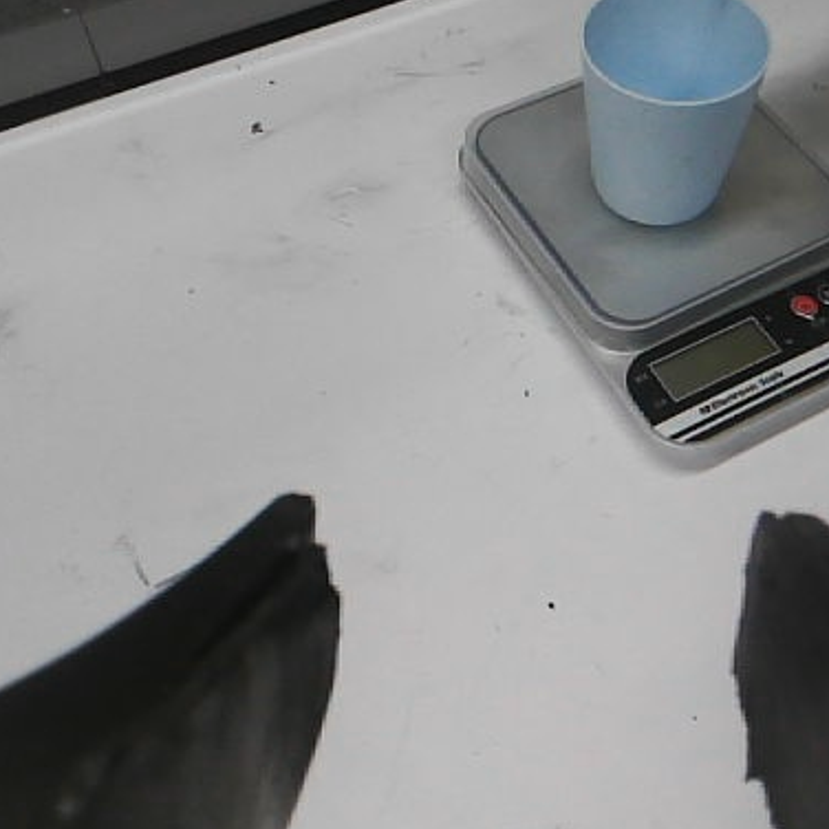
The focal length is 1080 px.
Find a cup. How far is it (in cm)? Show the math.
Location: (675, 47)
Edges: (585, 101), (752, 101)
Size in the image = 752 - 585 = 167 px
Actual size ≈ 6.6 cm
Distance = focal length × actual size / size in the image = 1080 × 6.6 / 167 = 42.7 cm
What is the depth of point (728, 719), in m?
0.39
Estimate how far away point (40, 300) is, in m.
0.49
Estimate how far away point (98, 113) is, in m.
0.57
